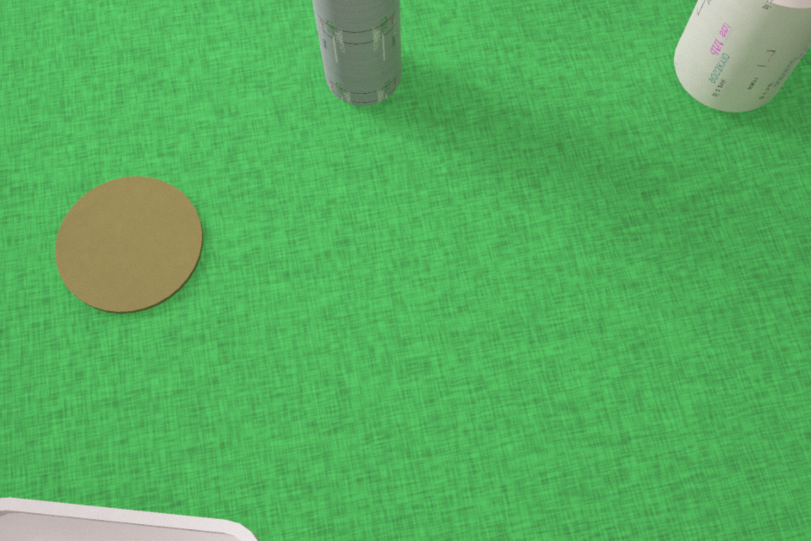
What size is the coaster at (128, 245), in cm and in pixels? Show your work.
Real size ≈ 9.4 cm
Opposite edges: (76, 297), (182, 192)
Apparent size = √((182 − 76)² + (297 − 192)²) = 149 px
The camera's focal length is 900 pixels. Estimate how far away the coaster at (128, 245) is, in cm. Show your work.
Distance from the camera = focal length × real size ÷ apparent size = 900 × 9.4 ÷ 149 = 56.8 cm
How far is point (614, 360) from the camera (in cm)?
55.2
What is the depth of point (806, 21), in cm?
51.4
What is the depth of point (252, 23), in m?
0.64
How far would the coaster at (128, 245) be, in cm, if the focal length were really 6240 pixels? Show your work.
Distance from the camera = focal length × real size ÷ apparent size = 6240 × 9.4 ÷ 149 = 393.7 cm
